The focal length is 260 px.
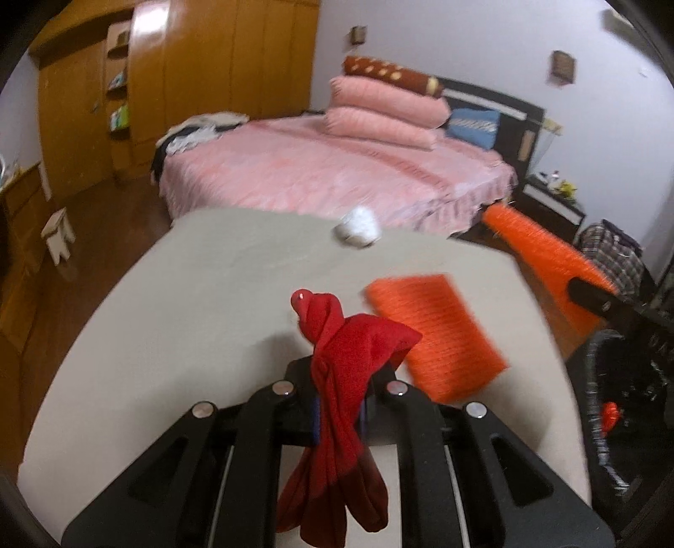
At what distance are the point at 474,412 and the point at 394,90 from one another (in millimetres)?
1379

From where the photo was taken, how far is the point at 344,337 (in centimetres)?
9.5

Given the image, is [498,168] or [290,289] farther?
[498,168]

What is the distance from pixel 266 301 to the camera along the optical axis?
10.28 inches

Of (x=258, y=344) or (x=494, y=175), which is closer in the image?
(x=258, y=344)

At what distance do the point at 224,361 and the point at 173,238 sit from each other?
23.9 cm

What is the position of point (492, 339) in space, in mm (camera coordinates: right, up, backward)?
(171, -70, -247)

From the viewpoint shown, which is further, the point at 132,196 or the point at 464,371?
the point at 132,196

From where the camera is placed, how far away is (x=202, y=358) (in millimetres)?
199

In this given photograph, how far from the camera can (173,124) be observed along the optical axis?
197.2 centimetres

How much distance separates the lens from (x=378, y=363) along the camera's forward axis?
0.089 m

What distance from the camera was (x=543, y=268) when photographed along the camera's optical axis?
0.146 m

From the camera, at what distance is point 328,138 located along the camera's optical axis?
1.139m

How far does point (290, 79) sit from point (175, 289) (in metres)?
3.434

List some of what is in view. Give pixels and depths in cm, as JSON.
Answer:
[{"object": "red cloth", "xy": [350, 358], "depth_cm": 8.4}, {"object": "small white crumpled wad", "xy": [358, 228], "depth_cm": 33.0}, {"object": "bench", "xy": [190, 295], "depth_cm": 25.2}]

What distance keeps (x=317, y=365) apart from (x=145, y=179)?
303.7 centimetres

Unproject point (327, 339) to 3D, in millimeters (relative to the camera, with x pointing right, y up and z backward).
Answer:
(-5, -24, -97)

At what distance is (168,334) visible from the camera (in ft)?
0.690
